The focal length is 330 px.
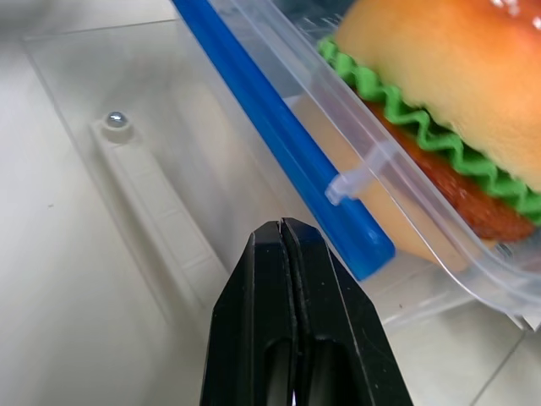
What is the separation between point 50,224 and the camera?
0.536ft

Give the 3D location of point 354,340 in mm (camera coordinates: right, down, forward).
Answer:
(15, 24, 57)

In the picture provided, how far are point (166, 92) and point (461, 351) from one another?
9.18 inches

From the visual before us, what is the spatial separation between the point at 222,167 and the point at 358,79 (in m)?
0.106

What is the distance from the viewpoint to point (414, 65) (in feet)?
0.341

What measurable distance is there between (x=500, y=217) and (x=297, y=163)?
2.68 inches

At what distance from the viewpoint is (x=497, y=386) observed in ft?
0.538

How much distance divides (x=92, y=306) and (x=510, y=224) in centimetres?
16.8

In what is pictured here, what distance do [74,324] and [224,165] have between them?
0.111 metres

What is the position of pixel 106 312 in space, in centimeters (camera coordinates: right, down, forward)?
(-7.1, 4.9, 14.7)

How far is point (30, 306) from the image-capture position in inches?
5.62

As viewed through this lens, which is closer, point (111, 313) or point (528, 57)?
point (528, 57)

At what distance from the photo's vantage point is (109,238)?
16.5 cm

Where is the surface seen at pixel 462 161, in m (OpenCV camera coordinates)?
(0.062, -0.013, 0.103)

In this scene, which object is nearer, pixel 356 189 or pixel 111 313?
pixel 356 189

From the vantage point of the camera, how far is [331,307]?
0.062 metres

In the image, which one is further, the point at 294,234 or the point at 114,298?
the point at 114,298

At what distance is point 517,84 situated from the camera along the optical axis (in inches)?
3.68

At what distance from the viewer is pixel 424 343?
6.56 inches

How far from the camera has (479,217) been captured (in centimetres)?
10.6

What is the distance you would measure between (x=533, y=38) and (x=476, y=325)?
14.7 cm

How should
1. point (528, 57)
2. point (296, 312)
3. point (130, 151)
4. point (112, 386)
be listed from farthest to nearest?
point (130, 151) → point (112, 386) → point (528, 57) → point (296, 312)

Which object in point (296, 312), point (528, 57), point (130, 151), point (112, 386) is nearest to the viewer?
point (296, 312)
